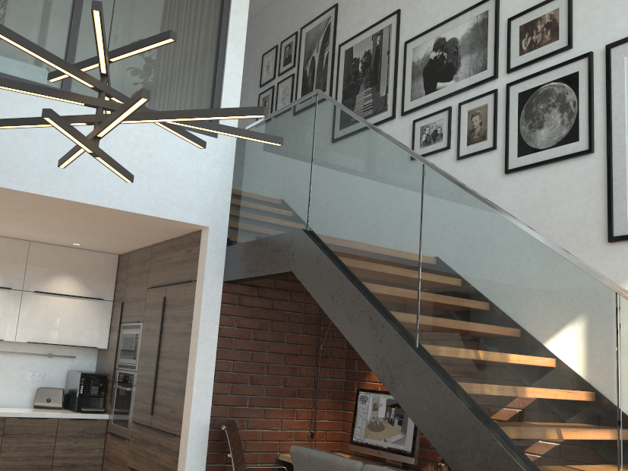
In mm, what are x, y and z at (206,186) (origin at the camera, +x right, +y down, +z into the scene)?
(-813, -372, 5098)

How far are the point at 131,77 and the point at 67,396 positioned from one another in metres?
3.32

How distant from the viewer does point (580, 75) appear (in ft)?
13.6

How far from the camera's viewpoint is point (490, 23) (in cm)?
487

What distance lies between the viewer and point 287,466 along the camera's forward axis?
517 centimetres

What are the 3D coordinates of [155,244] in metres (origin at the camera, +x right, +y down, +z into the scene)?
(-1.41, 0.08, 5.96)

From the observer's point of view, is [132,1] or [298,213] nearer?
[298,213]

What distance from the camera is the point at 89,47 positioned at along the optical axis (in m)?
4.76

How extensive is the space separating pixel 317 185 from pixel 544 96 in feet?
5.13

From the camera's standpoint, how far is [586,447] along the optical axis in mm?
2480

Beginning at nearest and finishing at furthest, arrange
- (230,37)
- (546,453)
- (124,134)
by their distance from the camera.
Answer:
(546,453) → (124,134) → (230,37)

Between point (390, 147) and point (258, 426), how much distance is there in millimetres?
2514

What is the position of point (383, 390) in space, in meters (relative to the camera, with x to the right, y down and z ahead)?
(0.54, 1.19, 5.18)

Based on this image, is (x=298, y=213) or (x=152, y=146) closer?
(x=298, y=213)

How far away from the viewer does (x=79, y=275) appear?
651 centimetres

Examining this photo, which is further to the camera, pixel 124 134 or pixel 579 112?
pixel 124 134

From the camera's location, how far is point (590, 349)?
254 centimetres

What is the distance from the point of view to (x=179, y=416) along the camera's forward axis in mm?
4945

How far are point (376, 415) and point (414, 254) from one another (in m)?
1.96

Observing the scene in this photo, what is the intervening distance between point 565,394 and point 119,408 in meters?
5.49

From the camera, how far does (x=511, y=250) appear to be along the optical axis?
2.92 meters

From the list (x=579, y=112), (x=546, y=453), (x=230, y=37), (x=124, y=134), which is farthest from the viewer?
(x=230, y=37)

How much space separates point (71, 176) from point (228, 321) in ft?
5.06
